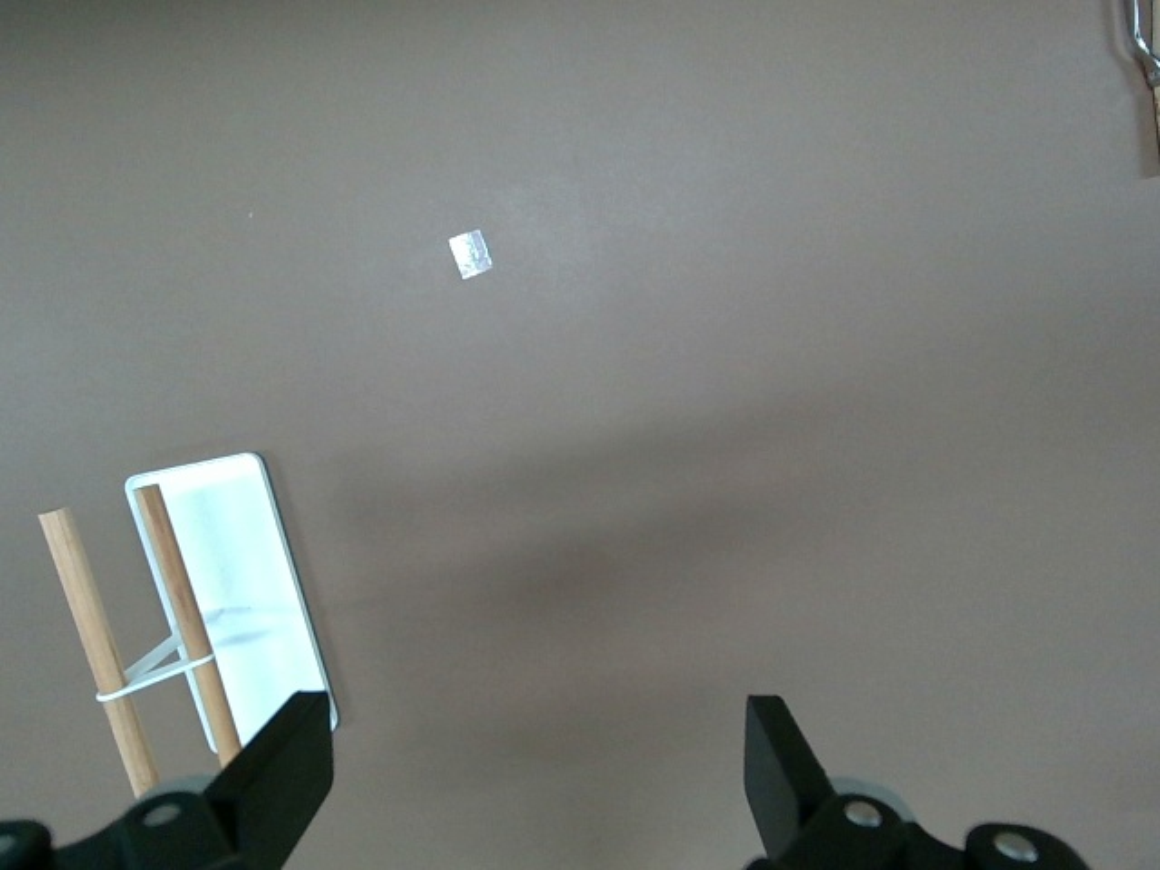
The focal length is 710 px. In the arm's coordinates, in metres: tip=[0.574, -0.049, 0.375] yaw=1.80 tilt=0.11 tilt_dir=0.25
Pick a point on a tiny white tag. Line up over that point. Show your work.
Tiny white tag: pixel (468, 245)
Where the gripper would land: (570, 426)
Error right in the image ≈ -0.071 m
Error up in the image ≈ 0.134 m
Image right, in the arm's axes = (cos(yaw), sin(yaw)) = (cos(1.80), sin(1.80)) = (-0.227, 0.974)
Image up, in the arm's axes = (-sin(yaw), cos(yaw)) = (-0.974, -0.227)
Move = error right · image right + error up · image up = -0.071 · (-0.227, 0.974) + 0.134 · (-0.974, -0.227) = (-0.114, -0.100) m
Goal = tip + move = (0.574, -0.049) + (-0.114, -0.100) = (0.460, -0.149) m
Length of the move = √((-0.114)² + (-0.100)²) = 0.152 m
Lined up before the move (within 0.02 m)? 0.152 ≥ 0.02, so no
